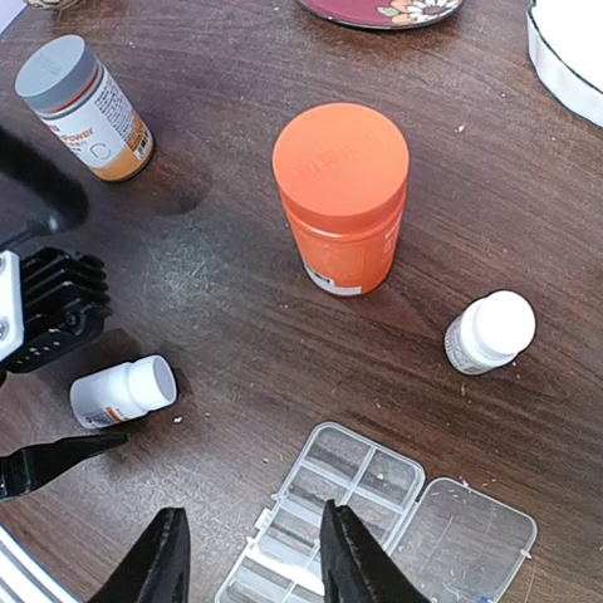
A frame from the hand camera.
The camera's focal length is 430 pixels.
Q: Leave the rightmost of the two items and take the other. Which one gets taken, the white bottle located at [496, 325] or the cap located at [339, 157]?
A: the cap
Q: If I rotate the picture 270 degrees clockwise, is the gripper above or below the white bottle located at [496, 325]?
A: below
